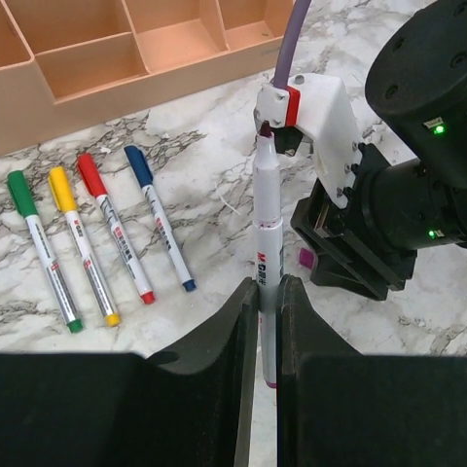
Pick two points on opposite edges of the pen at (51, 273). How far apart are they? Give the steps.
Physical size: about 14.0 cm
Edges: (12, 172), (75, 333)
Size in the image = sqrt((75 - 12)^2 + (333 - 172)^2) = 173 px
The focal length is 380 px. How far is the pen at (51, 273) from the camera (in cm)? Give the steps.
Distance from the camera = focal length * physical size / size in the image = 380 * 14.0 / 173 = 30.8 cm
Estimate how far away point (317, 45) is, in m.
0.445
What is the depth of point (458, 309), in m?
0.380
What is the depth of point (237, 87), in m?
0.398
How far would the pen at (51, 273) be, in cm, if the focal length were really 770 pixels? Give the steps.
Distance from the camera = focal length * physical size / size in the image = 770 * 14.0 / 173 = 62.3 cm
